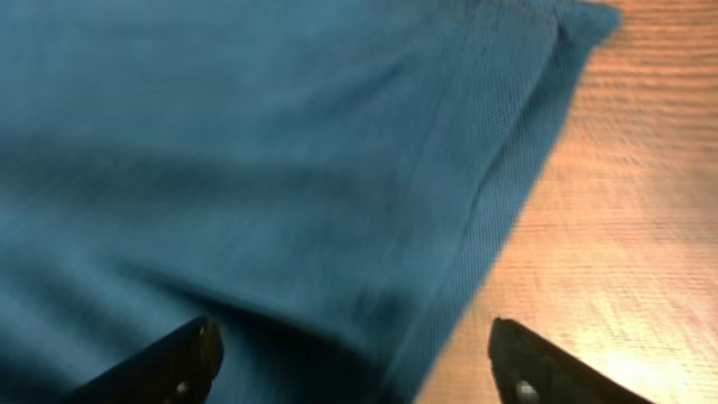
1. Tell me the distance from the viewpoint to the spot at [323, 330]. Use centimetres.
13.8cm
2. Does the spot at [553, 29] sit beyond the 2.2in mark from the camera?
Yep
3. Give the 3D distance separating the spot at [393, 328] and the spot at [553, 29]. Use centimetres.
11.6cm
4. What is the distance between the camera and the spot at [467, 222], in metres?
0.128m
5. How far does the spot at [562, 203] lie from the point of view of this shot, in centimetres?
12.4cm
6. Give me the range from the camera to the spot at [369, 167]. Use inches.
5.0in
